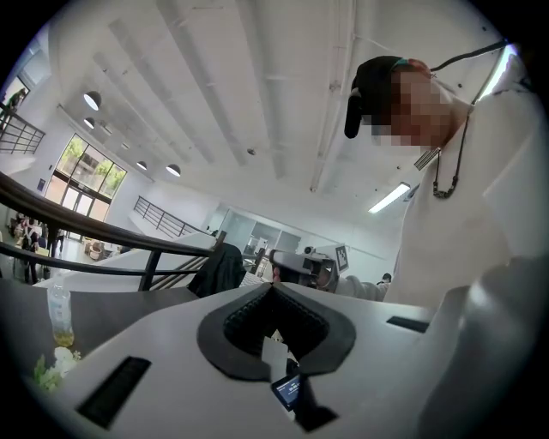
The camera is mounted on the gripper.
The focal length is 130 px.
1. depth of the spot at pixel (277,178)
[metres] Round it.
4.1
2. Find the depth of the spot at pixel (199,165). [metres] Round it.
4.8
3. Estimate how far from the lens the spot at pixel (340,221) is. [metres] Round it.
3.5
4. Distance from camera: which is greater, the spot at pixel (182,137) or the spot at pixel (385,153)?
spot at pixel (182,137)
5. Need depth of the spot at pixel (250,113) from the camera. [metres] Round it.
2.4
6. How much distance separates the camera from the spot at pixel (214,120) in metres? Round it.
2.7
